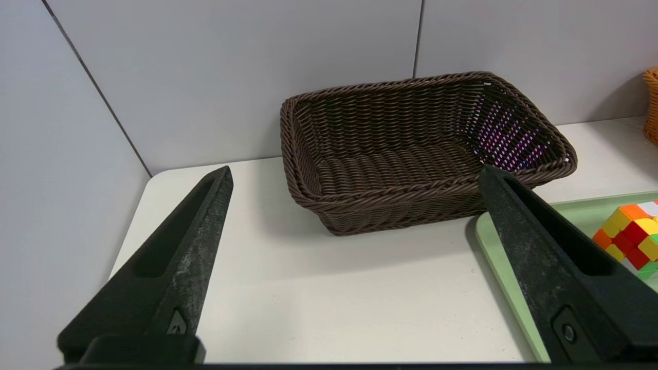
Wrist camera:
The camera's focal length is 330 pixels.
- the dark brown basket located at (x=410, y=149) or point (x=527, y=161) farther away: dark brown basket located at (x=410, y=149)
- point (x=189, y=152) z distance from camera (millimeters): 492
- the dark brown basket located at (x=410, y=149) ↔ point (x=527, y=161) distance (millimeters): 153
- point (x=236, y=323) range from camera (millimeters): 335
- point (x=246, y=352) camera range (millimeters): 314
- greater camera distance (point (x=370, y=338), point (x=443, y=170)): point (x=443, y=170)
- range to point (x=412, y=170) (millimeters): 457
